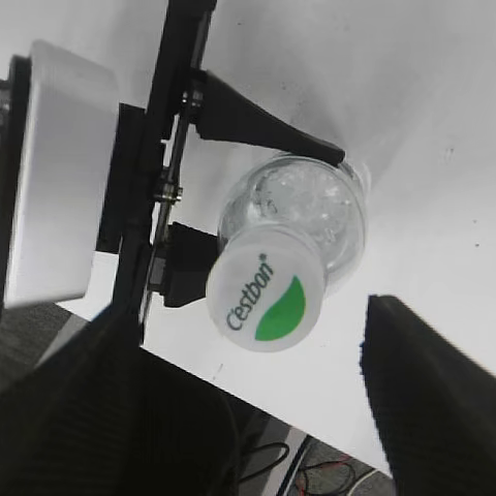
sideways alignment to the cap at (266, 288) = Right by 0.4 centimetres.
